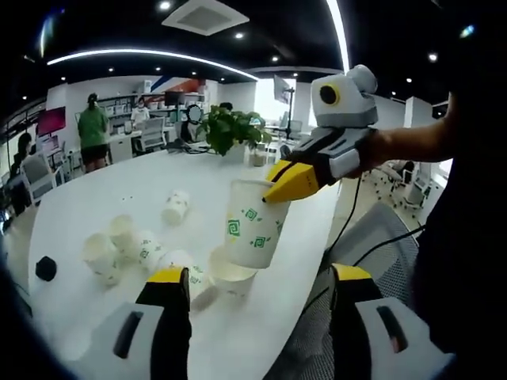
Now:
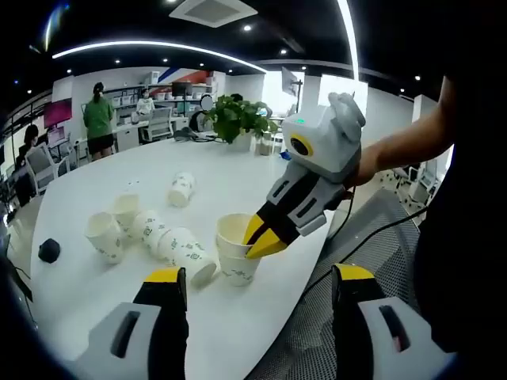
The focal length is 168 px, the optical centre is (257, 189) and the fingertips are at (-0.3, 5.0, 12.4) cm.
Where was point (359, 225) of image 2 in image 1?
[356, 240]
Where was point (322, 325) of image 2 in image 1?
[324, 337]
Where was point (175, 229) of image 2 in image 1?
[172, 251]
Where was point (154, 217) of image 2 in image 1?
[150, 238]
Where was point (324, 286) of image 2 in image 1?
[324, 301]
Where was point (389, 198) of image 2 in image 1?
[386, 211]
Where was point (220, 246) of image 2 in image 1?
[217, 267]
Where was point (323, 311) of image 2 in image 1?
[324, 323]
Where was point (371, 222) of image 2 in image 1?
[368, 237]
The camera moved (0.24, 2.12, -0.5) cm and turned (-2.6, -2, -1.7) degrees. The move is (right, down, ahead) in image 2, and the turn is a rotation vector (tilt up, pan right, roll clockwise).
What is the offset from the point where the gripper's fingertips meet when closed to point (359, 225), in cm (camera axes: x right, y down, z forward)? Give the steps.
Same point in image 1: (356, 240)
Lens distortion: too large to triangulate
Depth ≈ 28.7 cm
Right of the camera ≈ 20.5 cm
Down from the camera ≈ 7.1 cm
From the fingertips = (right, down, depth) − fingertips = (20.5, 7.1, 28.7) − (-0.3, 5.0, 12.4) = (20.8, 2.1, 16.3) cm
Between the fingers? no
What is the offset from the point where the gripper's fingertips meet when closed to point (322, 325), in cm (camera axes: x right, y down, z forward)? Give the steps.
Same point in image 1: (324, 337)
Lens distortion: too large to triangulate
Depth ≈ 16.5 cm
Right of the camera ≈ 9.2 cm
Down from the camera ≈ 19.2 cm
From the fingertips = (right, down, depth) − fingertips = (9.2, 19.2, 16.5) − (-0.3, 5.0, 12.4) = (9.5, 14.2, 4.1) cm
Between the fingers? no
